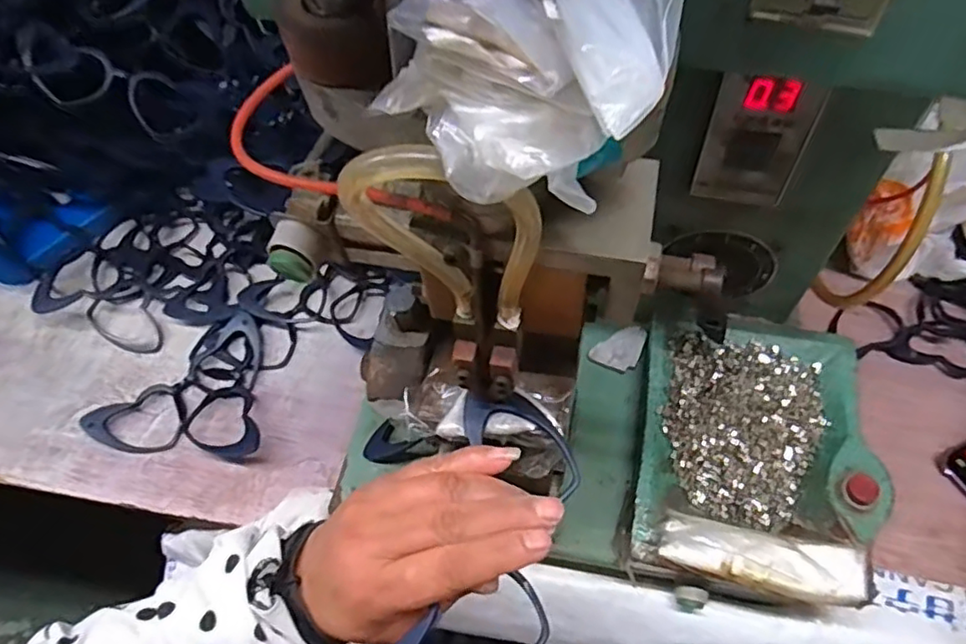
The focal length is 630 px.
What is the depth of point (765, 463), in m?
0.420
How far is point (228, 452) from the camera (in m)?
0.492
